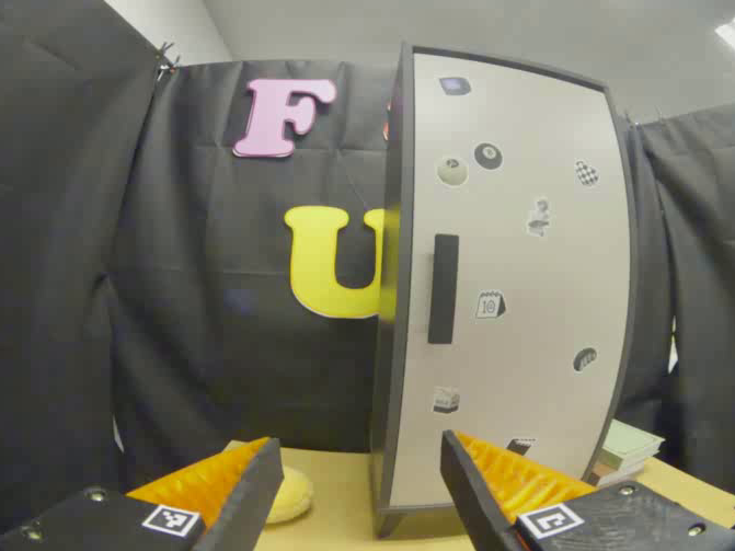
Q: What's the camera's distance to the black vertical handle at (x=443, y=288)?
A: About 39.3 centimetres
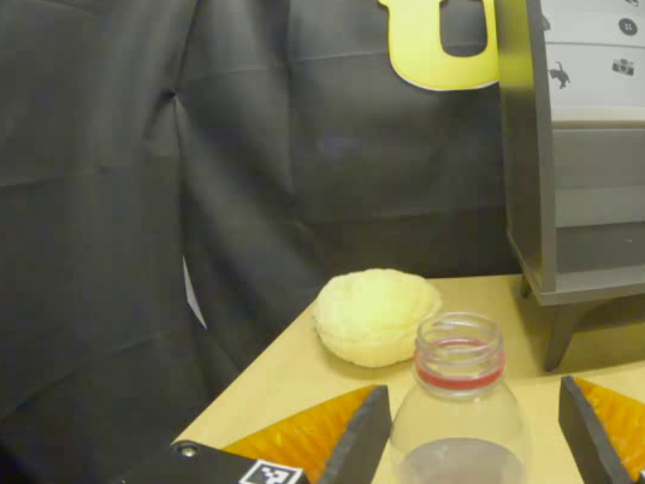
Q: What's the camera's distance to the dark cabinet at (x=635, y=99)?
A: About 46.6 centimetres
